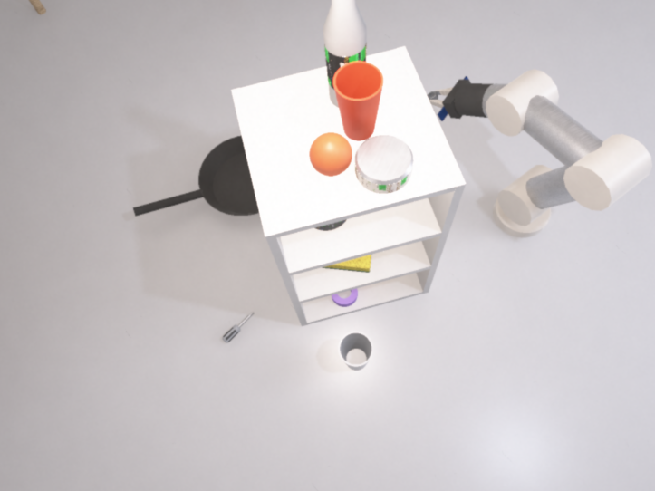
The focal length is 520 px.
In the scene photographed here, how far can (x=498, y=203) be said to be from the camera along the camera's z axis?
4.087 feet

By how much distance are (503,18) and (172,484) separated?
149.7 cm

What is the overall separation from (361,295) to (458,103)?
1.596 ft

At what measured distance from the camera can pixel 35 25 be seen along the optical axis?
164.7cm

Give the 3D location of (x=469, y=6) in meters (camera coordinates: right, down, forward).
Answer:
(0.426, -0.716, 1.557)

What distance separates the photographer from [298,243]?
2.994 ft

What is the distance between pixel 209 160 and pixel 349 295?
1.683 ft

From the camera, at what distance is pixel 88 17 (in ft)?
5.400

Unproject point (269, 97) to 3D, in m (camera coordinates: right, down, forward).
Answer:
(-0.095, -0.243, 0.850)

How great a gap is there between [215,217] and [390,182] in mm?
695

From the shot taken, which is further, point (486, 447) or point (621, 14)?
point (621, 14)

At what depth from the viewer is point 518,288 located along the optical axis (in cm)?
119.4

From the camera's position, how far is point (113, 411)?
44.81 inches

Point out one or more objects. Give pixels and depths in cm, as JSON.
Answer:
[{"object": "bottle", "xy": [342, 25], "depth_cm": 68.5}, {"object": "ball", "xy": [331, 154], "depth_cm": 72.7}, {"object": "cup", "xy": [359, 86], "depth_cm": 76.5}, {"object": "screwdriver", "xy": [235, 330], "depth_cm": 117.5}]

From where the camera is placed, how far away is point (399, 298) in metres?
1.191

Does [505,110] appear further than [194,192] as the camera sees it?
No

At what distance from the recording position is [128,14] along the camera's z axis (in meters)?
1.639

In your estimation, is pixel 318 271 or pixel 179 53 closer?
pixel 318 271
